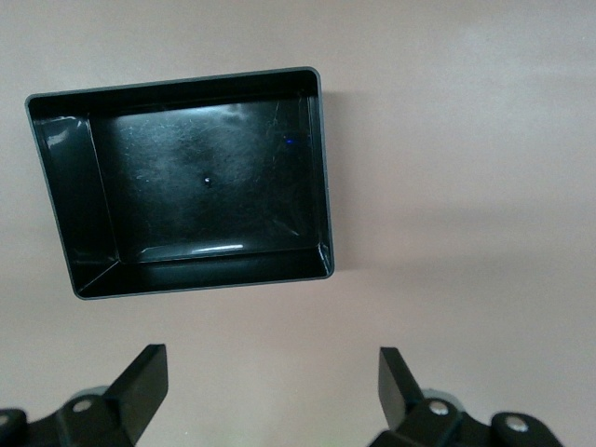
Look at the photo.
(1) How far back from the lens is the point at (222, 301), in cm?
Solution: 55.1 cm
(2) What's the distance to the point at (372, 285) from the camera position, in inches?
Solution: 21.5 in
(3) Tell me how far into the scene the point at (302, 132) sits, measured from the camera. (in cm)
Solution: 49.2 cm
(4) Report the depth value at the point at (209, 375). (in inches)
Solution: 22.9 in
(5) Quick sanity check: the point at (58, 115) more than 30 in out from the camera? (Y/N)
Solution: N
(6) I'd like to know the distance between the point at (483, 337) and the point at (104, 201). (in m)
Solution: 0.609 m
